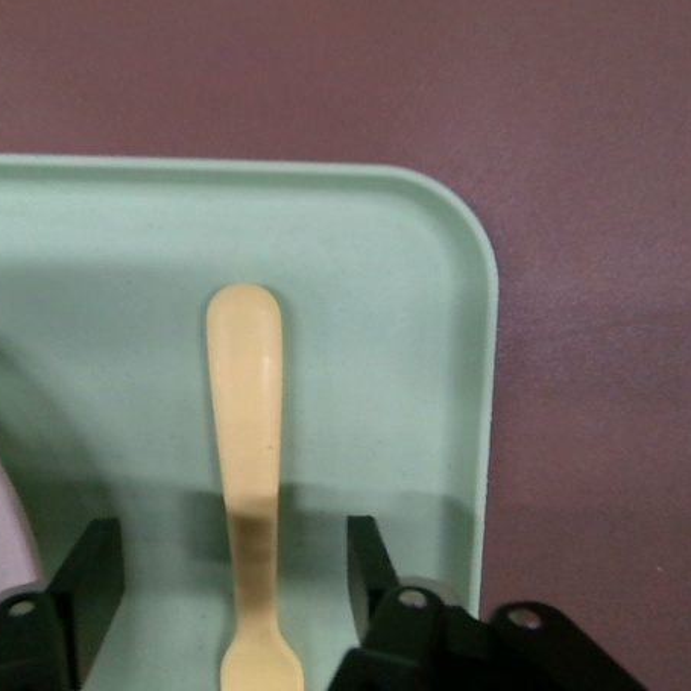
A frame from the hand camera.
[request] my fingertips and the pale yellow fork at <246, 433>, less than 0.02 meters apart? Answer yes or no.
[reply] No.
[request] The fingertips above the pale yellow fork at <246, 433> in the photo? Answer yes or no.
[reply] No.
